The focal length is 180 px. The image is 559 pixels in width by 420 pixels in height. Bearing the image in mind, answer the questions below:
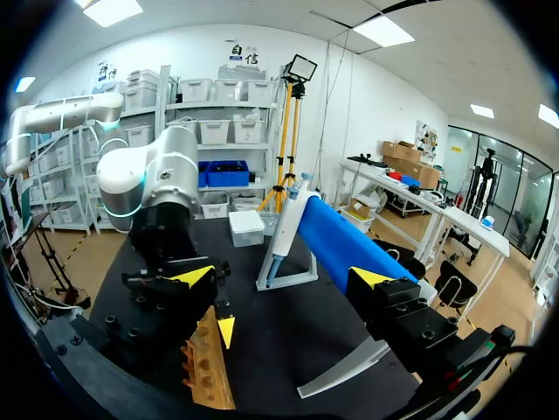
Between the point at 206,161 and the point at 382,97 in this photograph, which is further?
the point at 382,97

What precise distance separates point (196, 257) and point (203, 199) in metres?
1.999

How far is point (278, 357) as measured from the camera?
0.852 ft

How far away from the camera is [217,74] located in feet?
5.665

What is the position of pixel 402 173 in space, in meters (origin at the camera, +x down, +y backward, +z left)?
(-0.522, -2.631, -2.015)

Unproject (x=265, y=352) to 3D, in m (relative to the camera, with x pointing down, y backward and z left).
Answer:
(0.283, -0.269, 0.035)

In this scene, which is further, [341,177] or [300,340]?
[341,177]

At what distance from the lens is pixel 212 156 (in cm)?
214.1

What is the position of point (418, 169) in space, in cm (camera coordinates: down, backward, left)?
(-55.7, -231.1, -214.7)

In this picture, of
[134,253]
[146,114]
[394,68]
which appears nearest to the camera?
[134,253]

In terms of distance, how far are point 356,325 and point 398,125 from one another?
148.18 inches

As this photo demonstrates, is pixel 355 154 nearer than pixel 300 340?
No

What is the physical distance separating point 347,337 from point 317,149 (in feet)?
8.234

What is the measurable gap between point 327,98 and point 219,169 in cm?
177.0

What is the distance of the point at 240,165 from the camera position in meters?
2.130

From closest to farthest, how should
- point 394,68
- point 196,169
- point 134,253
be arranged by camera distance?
point 196,169 → point 134,253 → point 394,68

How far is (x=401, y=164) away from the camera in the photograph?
2.637 m

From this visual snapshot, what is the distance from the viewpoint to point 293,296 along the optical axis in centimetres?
41.5

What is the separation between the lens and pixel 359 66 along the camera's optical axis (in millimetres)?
2186

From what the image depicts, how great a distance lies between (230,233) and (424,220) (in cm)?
339.9

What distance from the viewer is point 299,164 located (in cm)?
255.1

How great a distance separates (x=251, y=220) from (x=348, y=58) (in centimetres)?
298.5

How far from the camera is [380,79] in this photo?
7.767 ft
